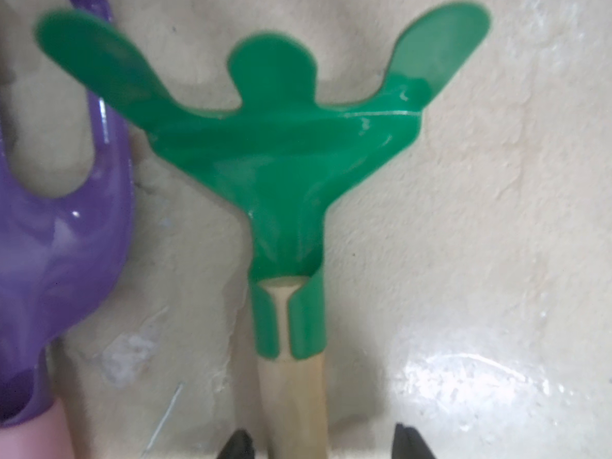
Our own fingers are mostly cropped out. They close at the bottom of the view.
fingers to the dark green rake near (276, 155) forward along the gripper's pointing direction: 0.024 meters
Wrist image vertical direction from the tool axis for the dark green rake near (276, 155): Up
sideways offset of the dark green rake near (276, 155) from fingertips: Left 0.013 meters
